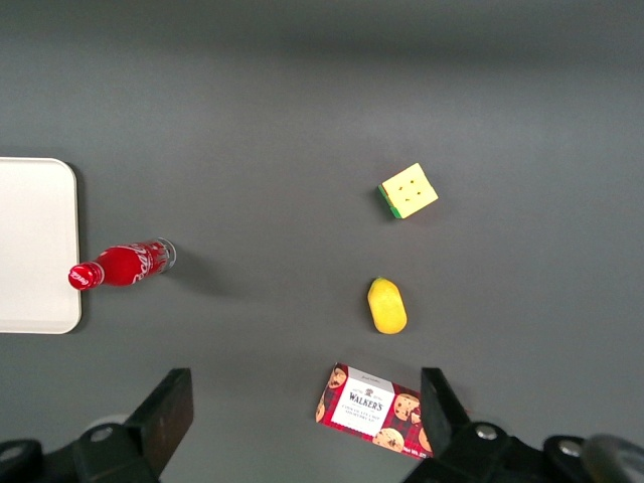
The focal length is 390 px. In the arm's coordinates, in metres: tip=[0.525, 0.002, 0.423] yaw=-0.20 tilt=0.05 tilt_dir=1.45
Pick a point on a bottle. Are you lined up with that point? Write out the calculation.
Bottle: pixel (122, 265)
Going straight down, the gripper lands at: (323, 253)
Gap right in the image ≈ -0.239 m
Gap up in the image ≈ 0.006 m, after correcting for the viewing angle (in raw pixels, the point is below the landing spot)
Image right, in the arm's axes = (cos(yaw), sin(yaw)) = (cos(-0.20), sin(-0.20)) = (0.980, -0.199)
Image up, in the arm's axes = (-sin(yaw), cos(yaw)) = (0.199, 0.980)
Move = gap right × image right + gap up × image up = -0.239 × (0.980, -0.199) + 0.006 × (0.199, 0.980) = (-0.233, 0.053) m
Target = tip + move = (0.525, 0.002) + (-0.233, 0.053) = (0.292, 0.055) m
Distance to move = √((-0.233)² + 0.053²) = 0.239 m
Lined up (within 0.02 m)? 0.239 ≥ 0.02, so no
